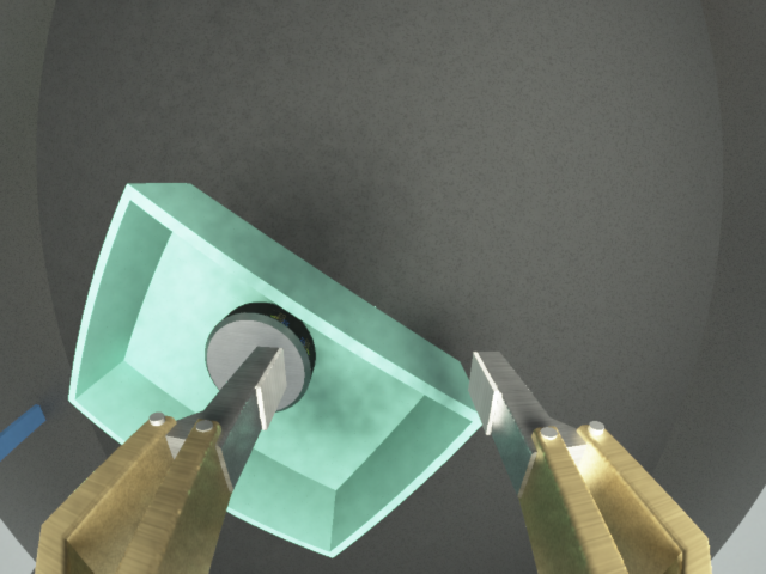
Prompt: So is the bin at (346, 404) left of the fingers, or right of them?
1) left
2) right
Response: 1

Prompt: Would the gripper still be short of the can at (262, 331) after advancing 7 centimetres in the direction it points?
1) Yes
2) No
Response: 1

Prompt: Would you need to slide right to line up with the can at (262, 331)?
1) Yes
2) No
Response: 2

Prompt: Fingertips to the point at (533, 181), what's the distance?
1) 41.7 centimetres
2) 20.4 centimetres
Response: 2

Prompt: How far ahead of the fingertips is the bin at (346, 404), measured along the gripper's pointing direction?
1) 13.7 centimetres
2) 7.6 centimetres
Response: 1

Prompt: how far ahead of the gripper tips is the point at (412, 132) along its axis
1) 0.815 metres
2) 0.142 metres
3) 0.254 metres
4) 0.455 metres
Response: 2

